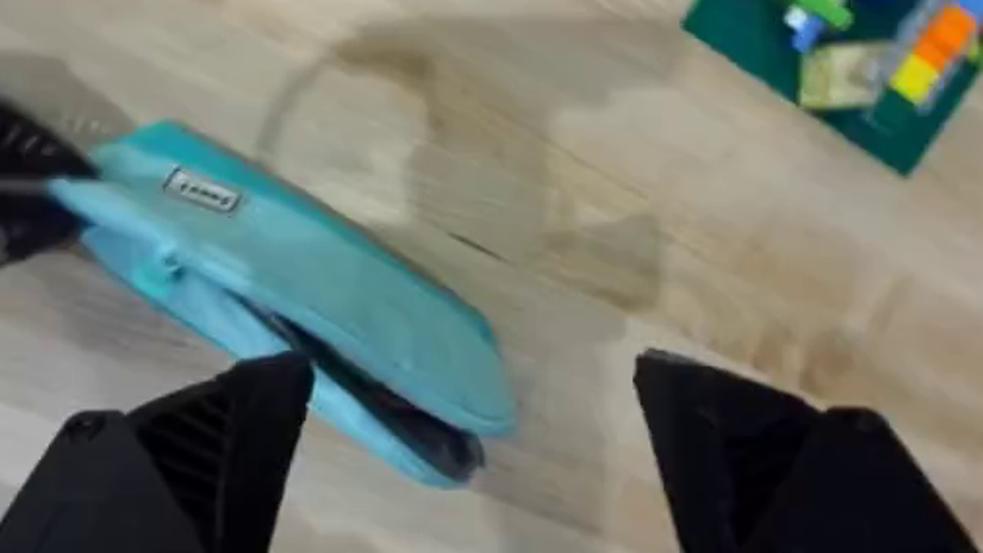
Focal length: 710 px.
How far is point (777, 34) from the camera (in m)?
0.37
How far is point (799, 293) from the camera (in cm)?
41.1
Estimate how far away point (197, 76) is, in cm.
34.6
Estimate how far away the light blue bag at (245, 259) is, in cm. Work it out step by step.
Physical size ≈ 21.9 cm
Edge pixels: (92, 156), (503, 434)
Apparent size = sqrt((503 - 92)^2 + (434 - 156)^2) = 496 px
Depth = focal length * physical size / apparent size = 710 * 21.9 / 496 = 31.3 cm
